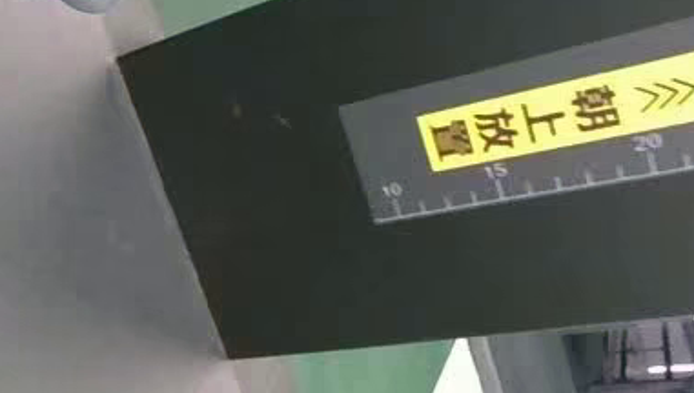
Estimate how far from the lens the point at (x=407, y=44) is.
0.275 meters
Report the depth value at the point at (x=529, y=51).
0.263 meters
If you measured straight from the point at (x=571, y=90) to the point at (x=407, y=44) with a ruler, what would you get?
0.054 meters
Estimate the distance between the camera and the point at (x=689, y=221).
0.265 meters
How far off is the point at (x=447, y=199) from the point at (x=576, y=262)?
0.047 meters
